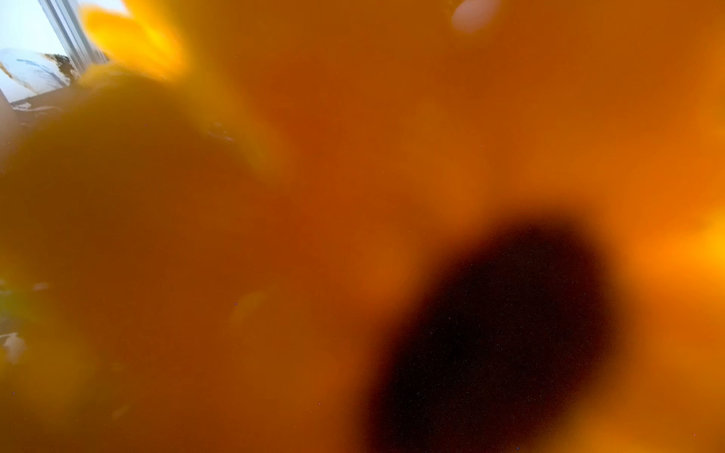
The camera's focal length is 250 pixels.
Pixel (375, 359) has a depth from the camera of 0.051 m.
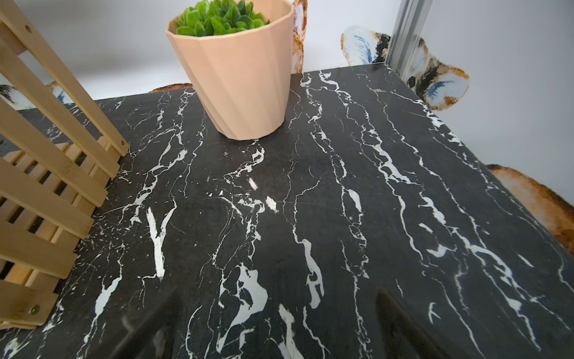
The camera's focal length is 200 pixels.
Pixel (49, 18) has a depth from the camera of 0.330 m.
